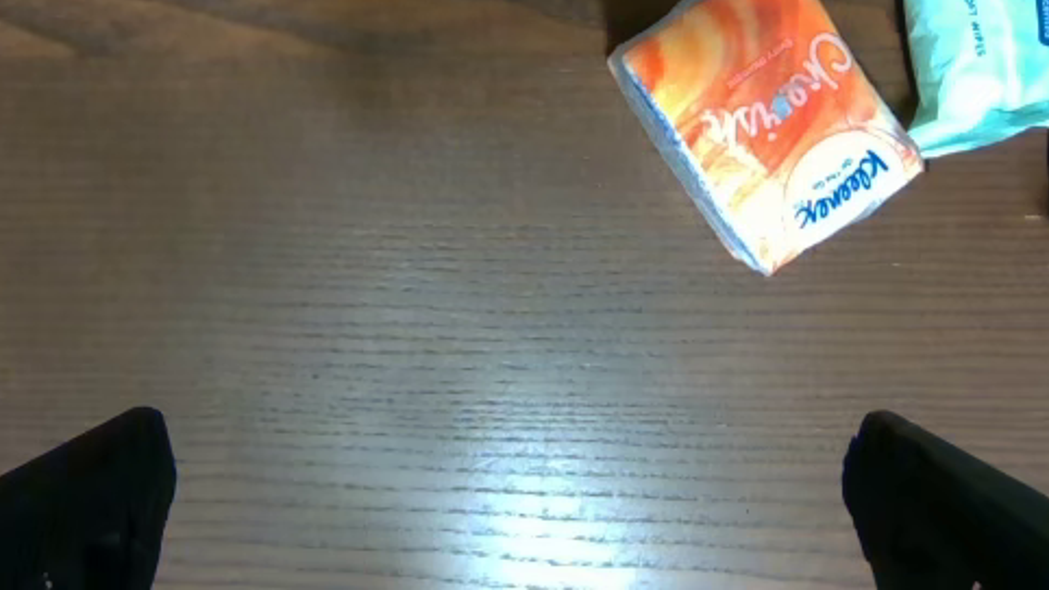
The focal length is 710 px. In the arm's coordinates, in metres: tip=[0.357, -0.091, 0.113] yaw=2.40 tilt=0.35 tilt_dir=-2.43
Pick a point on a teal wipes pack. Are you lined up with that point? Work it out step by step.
Teal wipes pack: at (1037, 48)
Spot straight below the gripper: (489, 268)
Error right in the image ≈ 0.139 m
Error up in the image ≈ 0.064 m
Image right, in the arm's axes = (cos(yaw), sin(yaw)) = (cos(2.40), sin(2.40)) = (-0.737, 0.675)
Image up, in the arm's axes = (-sin(yaw), cos(yaw)) = (-0.675, -0.737)
Move = error right × image right + error up × image up = 0.139 × (-0.737, 0.675) + 0.064 × (-0.675, -0.737) = (-0.146, 0.047) m
Target = tip + move = (0.357, -0.091) + (-0.146, 0.047) = (0.211, -0.044) m
Length of the move = √((-0.146)² + 0.047²) = 0.153 m
Lined up (within 0.02 m)? 0.153 ≥ 0.02, so no
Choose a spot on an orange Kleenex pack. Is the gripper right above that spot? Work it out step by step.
Orange Kleenex pack: at (780, 140)
Spot straight below the gripper: (489, 268)
Error right in the image ≈ 0.073 m
Error up in the image ≈ 0.040 m
Image right, in the arm's axes = (cos(yaw), sin(yaw)) = (cos(2.40), sin(2.40)) = (-0.737, 0.675)
Image up, in the arm's axes = (-sin(yaw), cos(yaw)) = (-0.675, -0.737)
Move = error right × image right + error up × image up = 0.073 × (-0.737, 0.675) + 0.040 × (-0.675, -0.737) = (-0.081, 0.020) m
Target = tip + move = (0.357, -0.091) + (-0.081, 0.020) = (0.276, -0.071) m
Length of the move = √((-0.081)² + 0.020²) = 0.083 m
Lined up (within 0.02 m)? 0.083 ≥ 0.02, so no
